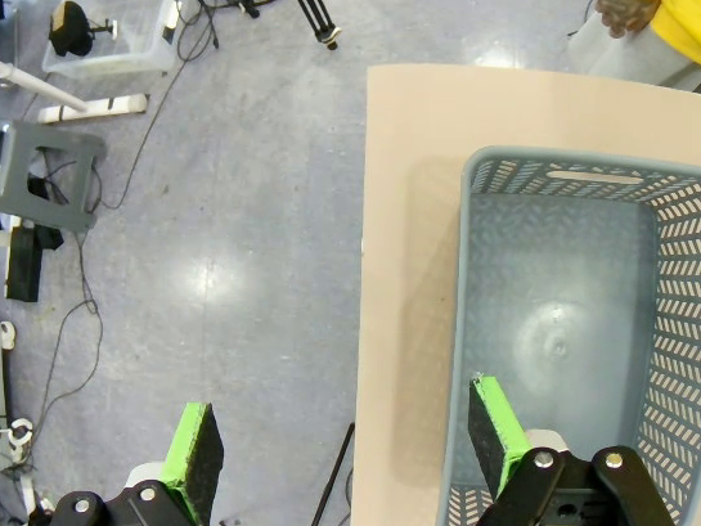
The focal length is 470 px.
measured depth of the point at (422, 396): 41.9 cm.
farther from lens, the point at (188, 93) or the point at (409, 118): The point at (188, 93).
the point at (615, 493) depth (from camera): 8.0 cm.
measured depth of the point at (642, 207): 38.4 cm.
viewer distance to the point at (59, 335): 144.5 cm.
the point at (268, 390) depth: 134.1 cm.
